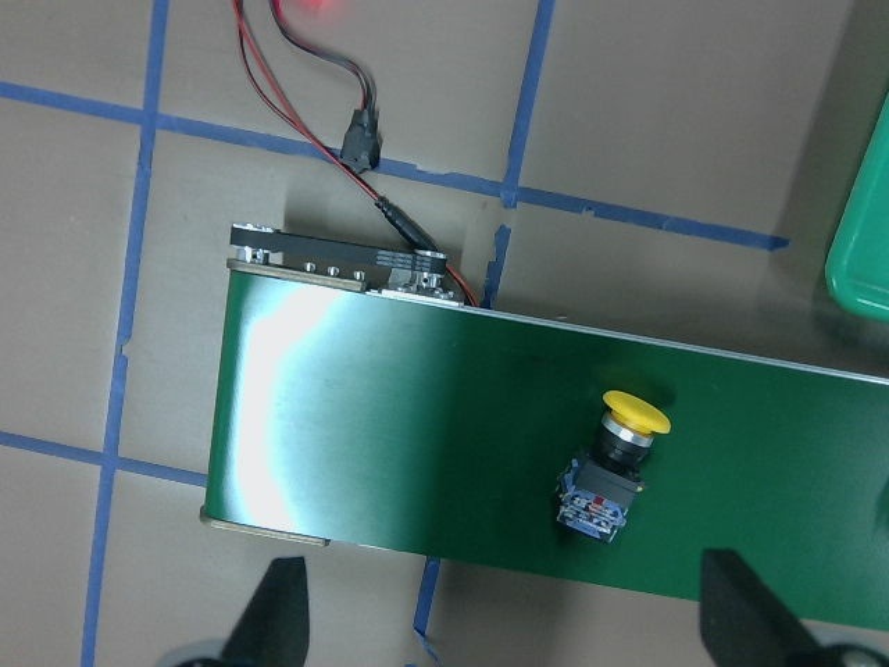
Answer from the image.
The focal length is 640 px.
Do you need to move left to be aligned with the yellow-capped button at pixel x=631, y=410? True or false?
False
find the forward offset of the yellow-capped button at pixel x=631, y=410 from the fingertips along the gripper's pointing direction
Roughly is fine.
Approx. 19 cm
